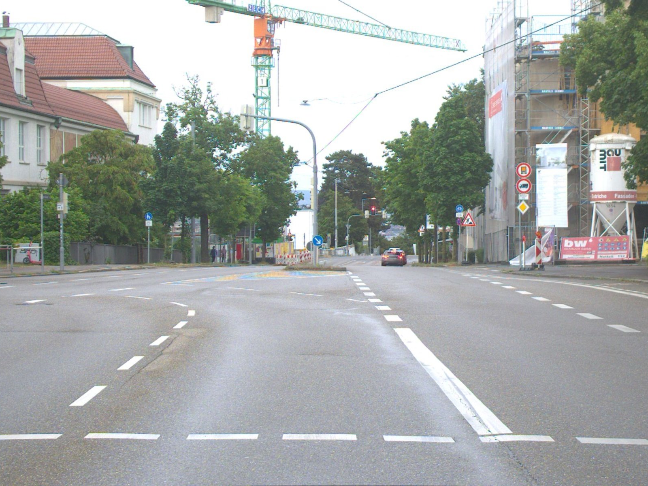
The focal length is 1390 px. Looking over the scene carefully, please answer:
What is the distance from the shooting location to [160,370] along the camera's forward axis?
566 inches

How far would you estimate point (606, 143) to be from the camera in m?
70.9

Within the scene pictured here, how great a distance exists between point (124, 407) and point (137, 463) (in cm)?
293

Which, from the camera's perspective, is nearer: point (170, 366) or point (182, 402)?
point (182, 402)

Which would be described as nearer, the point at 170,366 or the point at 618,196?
the point at 170,366

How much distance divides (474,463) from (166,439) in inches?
89.1

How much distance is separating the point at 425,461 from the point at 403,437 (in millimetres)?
1149

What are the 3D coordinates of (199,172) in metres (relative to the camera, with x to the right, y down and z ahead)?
(-7.06, -3.99, 79.12)

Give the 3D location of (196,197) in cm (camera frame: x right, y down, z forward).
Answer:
(-725, -257, 7869)

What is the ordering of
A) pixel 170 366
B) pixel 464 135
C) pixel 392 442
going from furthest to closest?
pixel 464 135
pixel 170 366
pixel 392 442

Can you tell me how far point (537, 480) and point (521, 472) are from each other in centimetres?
40

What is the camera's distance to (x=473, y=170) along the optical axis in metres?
75.8

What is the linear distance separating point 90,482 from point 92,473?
286mm

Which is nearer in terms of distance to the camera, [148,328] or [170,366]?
[170,366]

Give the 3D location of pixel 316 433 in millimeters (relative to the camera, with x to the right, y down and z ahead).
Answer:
(-56, 1378, 10123)

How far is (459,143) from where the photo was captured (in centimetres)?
7648

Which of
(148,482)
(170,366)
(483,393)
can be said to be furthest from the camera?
(170,366)

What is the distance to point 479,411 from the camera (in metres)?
11.6

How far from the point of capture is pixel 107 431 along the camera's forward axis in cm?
1017

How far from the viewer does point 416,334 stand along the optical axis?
19.6 metres

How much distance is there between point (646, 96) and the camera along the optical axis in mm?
46285

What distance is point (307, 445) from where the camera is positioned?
380 inches

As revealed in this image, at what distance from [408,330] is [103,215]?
5999 cm
